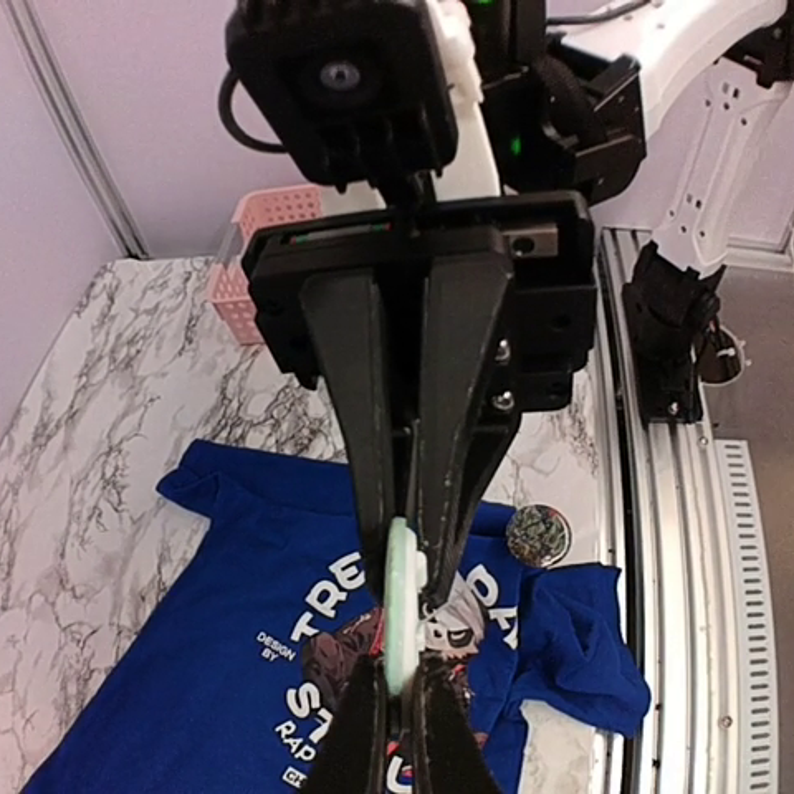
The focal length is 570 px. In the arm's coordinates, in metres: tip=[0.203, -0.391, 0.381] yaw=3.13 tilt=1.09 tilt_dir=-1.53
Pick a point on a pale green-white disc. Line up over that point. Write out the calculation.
Pale green-white disc: pixel (401, 604)
Spot straight below the gripper: (399, 680)
Gap right in the picture ≈ 0.002 m
Gap up in the picture ≈ 0.012 m
Picture right, in the arm's axes = (cos(yaw), sin(yaw)) = (cos(3.13), sin(3.13)) = (-1.000, 0.012)
Picture up, in the arm's axes = (-sin(yaw), cos(yaw)) = (-0.012, -1.000)
Move = gap right × picture right + gap up × picture up = 0.002 × (-1.000, 0.012) + 0.012 × (-0.012, -1.000) = (-0.002, -0.012) m
Goal = tip + move = (0.203, -0.391) + (-0.002, -0.012) = (0.201, -0.403) m
Distance to move = √((-0.002)² + (-0.012)²) = 0.012 m
Lined up already (within 0.02 m)? 0.012 < 0.02, so yes
